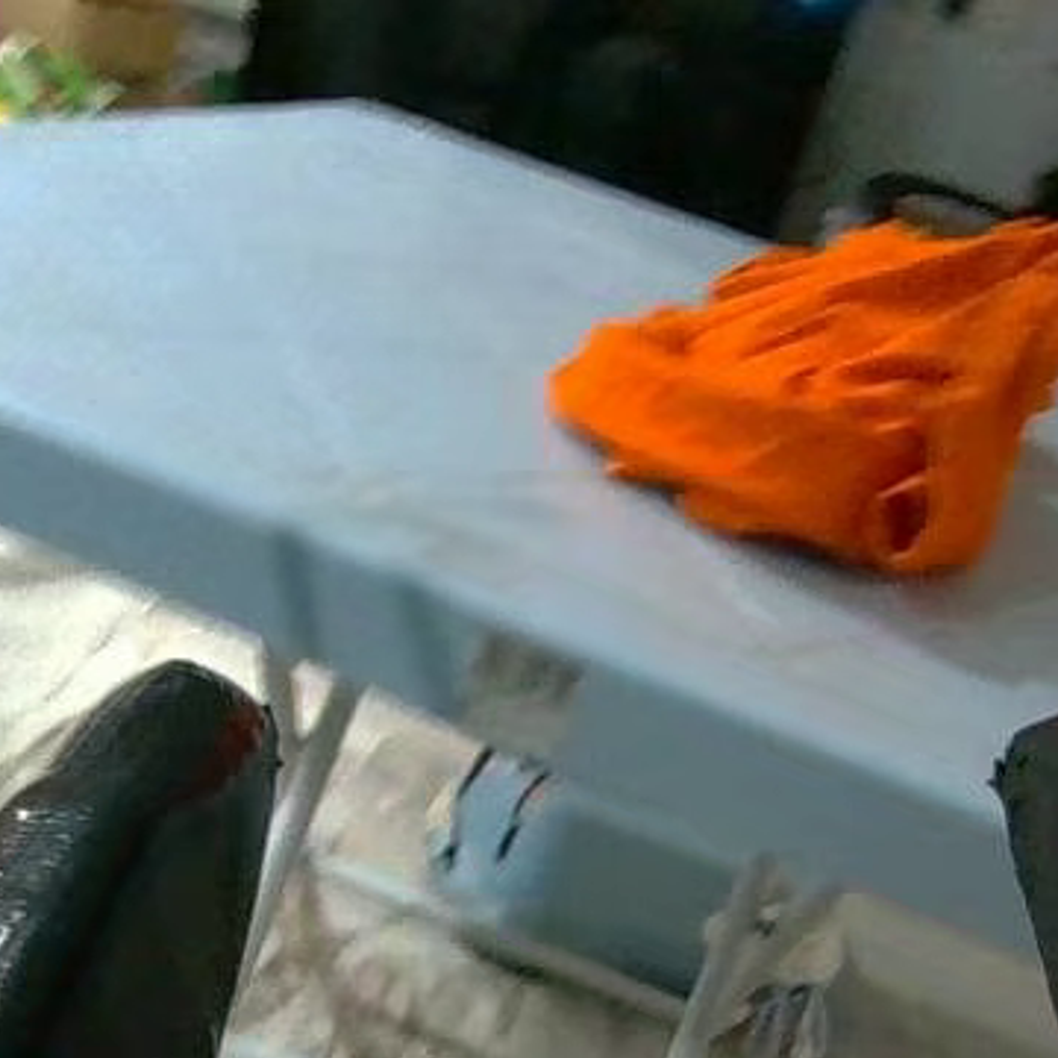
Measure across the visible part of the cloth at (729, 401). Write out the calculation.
Actual span ~ 16.8 cm
Opposite edges: (557, 406), (1047, 394)
Apparent span = sqrt((1047 - 557)**2 + (406 - 394)**2) = 490 px
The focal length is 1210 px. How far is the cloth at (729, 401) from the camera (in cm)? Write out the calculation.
Distance from the camera = focal length * actual span / apparent span = 1210 * 16.8 / 490 = 41.5 cm
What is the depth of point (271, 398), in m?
0.390
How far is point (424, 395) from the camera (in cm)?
43.6
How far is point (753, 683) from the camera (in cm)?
31.7
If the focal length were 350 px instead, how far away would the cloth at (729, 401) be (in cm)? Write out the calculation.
Distance from the camera = focal length * actual span / apparent span = 350 * 16.8 / 490 = 12.0 cm
